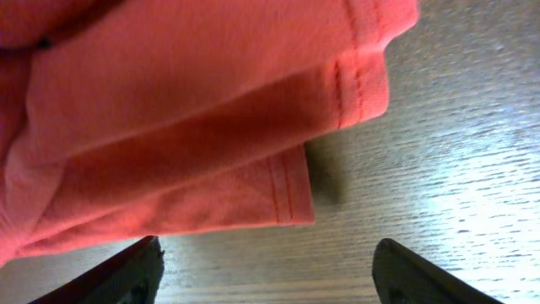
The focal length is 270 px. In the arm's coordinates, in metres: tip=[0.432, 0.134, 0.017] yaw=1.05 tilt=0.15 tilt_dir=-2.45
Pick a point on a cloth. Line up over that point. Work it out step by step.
Cloth: pixel (164, 110)
Going straight down, the gripper lands at: (273, 219)
Gap right in the picture ≈ -0.031 m
Gap up in the picture ≈ 0.049 m
Picture right, in the arm's axes = (cos(yaw), sin(yaw)) = (cos(1.05), sin(1.05)) = (0.498, 0.867)
Picture up, in the arm's axes = (-sin(yaw), cos(yaw)) = (-0.867, 0.498)
Move = gap right · picture right + gap up · picture up = -0.031 · (0.498, 0.867) + 0.049 · (-0.867, 0.498) = (-0.058, -0.002) m
Goal = tip + move = (0.432, 0.134) + (-0.058, -0.002) = (0.374, 0.132) m
Length of the move = √((-0.058)² + (-0.002)²) = 0.058 m
Lined up before moving (within 0.02 m)? 0.058 ≥ 0.02, so no
